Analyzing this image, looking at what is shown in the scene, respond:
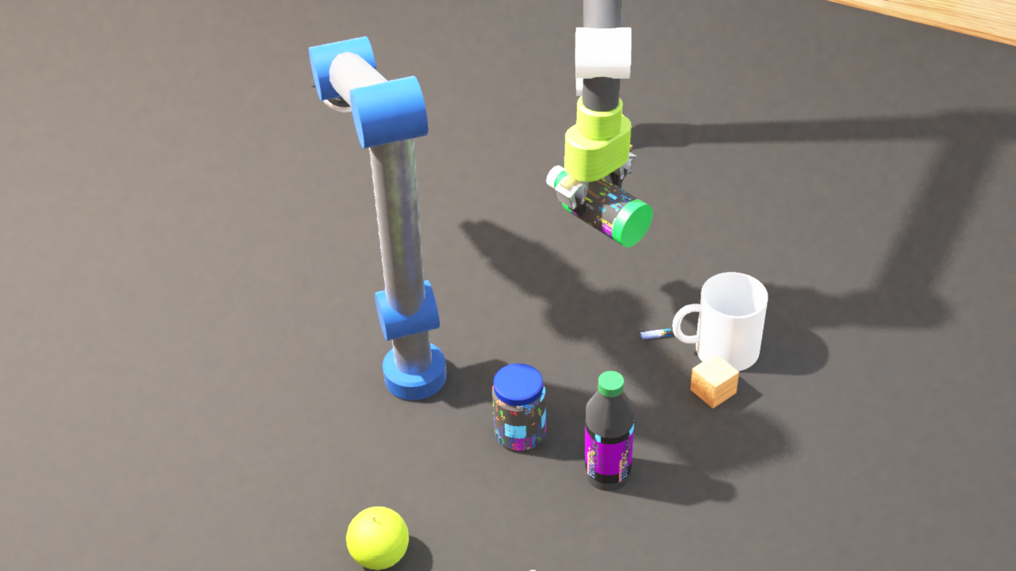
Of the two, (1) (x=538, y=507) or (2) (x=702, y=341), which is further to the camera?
(2) (x=702, y=341)

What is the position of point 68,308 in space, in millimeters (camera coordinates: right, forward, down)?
(-655, 1843, 35)

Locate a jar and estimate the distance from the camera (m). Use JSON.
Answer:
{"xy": [519, 407], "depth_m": 1.557}

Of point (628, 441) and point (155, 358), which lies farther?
point (155, 358)

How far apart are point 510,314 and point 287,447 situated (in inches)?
14.95

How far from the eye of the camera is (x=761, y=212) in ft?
6.382

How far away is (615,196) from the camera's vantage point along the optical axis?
160.3cm

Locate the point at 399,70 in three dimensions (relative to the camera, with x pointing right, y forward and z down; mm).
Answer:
(-198, 2266, -393)

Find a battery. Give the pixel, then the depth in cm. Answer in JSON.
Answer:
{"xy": [656, 334], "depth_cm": 175.0}

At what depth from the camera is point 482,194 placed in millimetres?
2001

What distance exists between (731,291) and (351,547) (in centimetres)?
63.3

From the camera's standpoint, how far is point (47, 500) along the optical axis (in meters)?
1.589

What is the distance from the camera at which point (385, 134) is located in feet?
4.335

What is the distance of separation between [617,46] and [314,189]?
73.0cm

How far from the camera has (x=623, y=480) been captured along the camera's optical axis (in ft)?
5.126

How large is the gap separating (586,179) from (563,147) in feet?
1.714

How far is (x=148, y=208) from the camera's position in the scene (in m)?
2.005

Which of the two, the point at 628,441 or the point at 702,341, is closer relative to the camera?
the point at 628,441

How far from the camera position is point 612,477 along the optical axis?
154.8cm
